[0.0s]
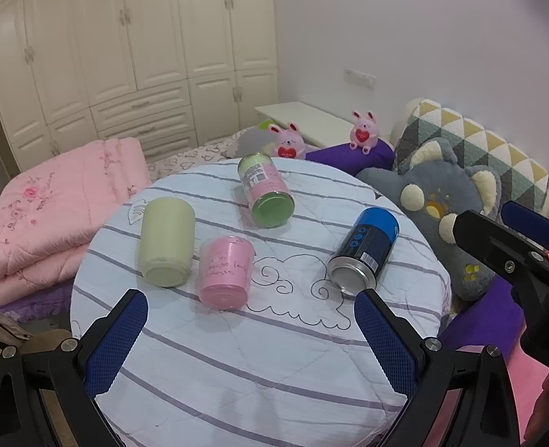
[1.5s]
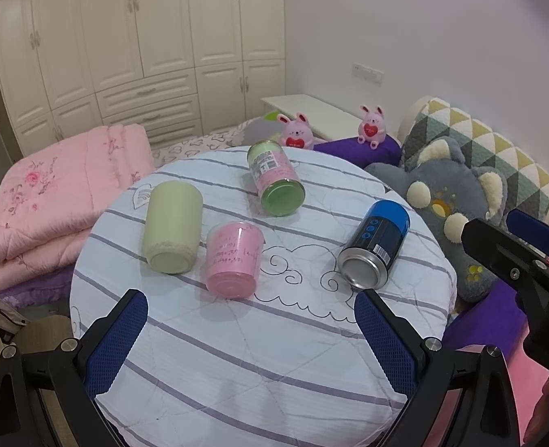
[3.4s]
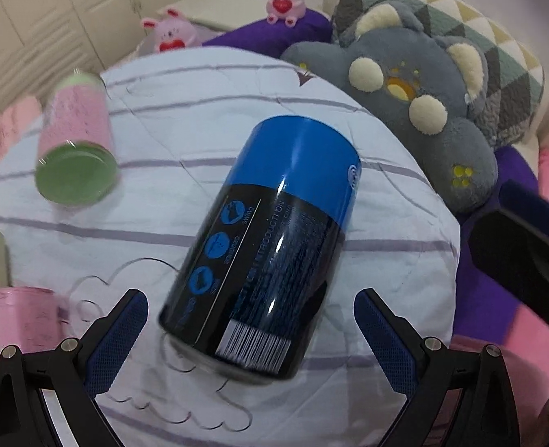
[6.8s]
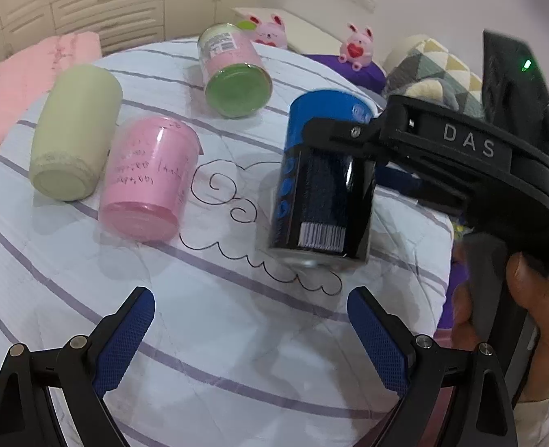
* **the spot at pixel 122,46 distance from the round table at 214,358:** 2.014m.
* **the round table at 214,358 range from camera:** 0.135m.
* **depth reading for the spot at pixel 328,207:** 0.130m.
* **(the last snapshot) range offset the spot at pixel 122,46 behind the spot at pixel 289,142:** 1.060m.
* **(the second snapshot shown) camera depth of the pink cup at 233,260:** 0.250m.
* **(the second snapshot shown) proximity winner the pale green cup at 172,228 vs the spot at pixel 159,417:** The spot at pixel 159,417.
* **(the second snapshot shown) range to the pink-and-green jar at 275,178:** 0.345m.
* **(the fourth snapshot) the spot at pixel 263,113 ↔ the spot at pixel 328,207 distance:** 0.170m.
